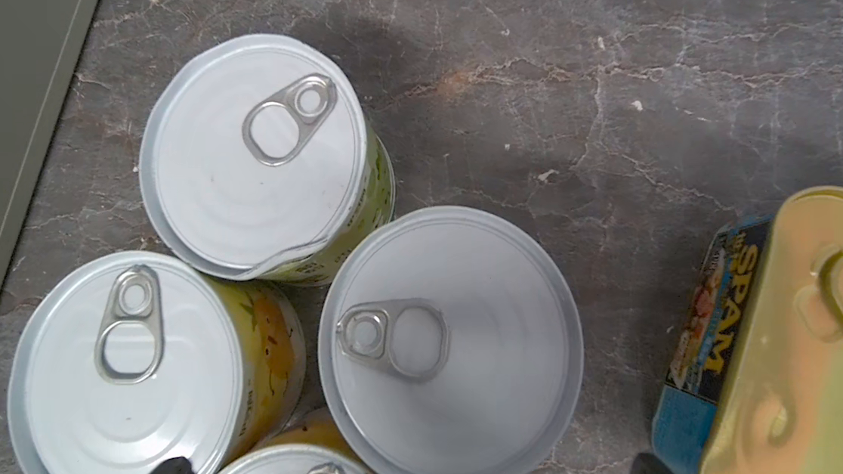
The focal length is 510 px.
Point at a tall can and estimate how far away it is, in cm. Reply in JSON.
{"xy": [264, 164], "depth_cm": 16.1}
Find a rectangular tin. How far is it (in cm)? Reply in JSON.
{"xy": [808, 385], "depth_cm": 14.6}
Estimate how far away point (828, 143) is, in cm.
20.2
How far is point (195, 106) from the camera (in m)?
0.166
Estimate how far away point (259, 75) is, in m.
0.166
